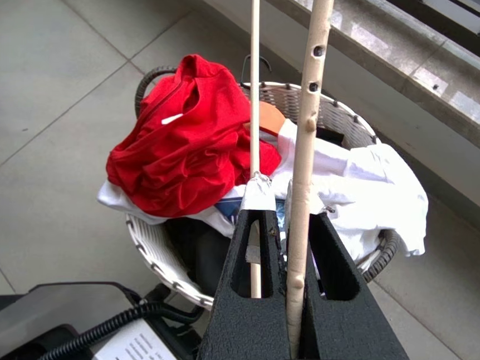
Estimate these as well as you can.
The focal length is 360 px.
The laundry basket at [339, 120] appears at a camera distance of 0.541 metres.
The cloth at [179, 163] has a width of 0.207 metres.
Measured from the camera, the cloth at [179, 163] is 0.435 metres away.
